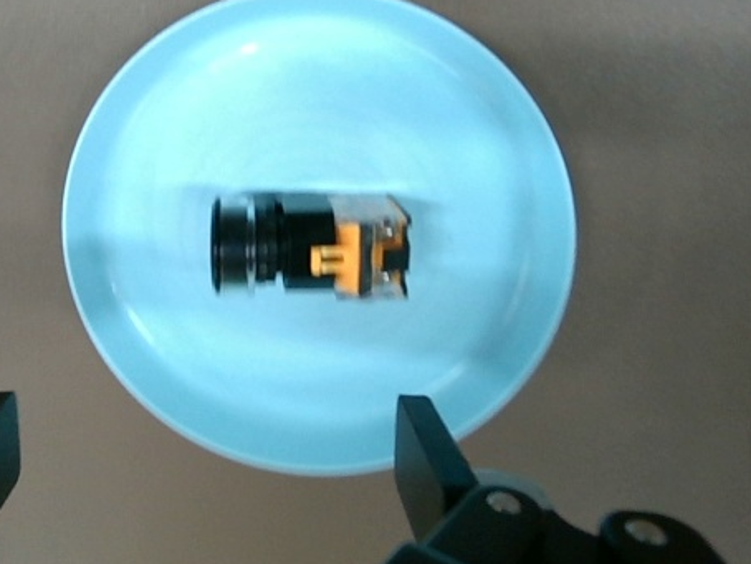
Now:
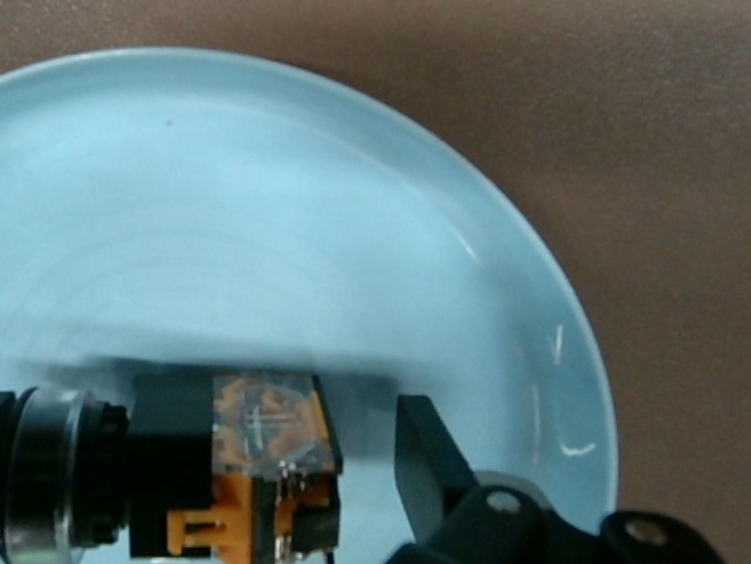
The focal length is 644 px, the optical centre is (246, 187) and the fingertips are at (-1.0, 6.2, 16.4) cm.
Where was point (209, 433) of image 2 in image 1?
[331, 210]
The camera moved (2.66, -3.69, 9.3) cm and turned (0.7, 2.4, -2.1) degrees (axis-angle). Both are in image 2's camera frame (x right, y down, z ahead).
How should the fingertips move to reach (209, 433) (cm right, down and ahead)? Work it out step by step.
Same point in image 1: (331, 210)
Lens distortion: small
With the camera's turn undone = (331, 210) rotated by (-0.7, -2.4, 2.1) degrees = (303, 220)
Shift in y = 220 - 433 = -213 px
Pixels from centre = 220 - 187 = 33 px
Depth = (focal length * move down - pixels from centre * move ahead) / shift = (644 * (-3.69) - 33 * 9.3) / (-213) = (-2376.36 - 306.9) / (-213) = -2683.26 / (-213) = 12.6 cm
Right of the camera = (x - centre x) * depth / focal length = (209 - 246) * 12.6 / 644 = -0.7 cm
Down from the camera = (y - centre y) * depth / focal length = (433 - 187) * 12.6 / 644 = 4.8 cm
Offset = (right, down, depth) - fingertips = (-0.7, 4.8, 12.6) - (-1.0, 6.2, 16.4) = (0.3, -1.4, -3.8) cm
Would closing now pinch that exact spot? maybe
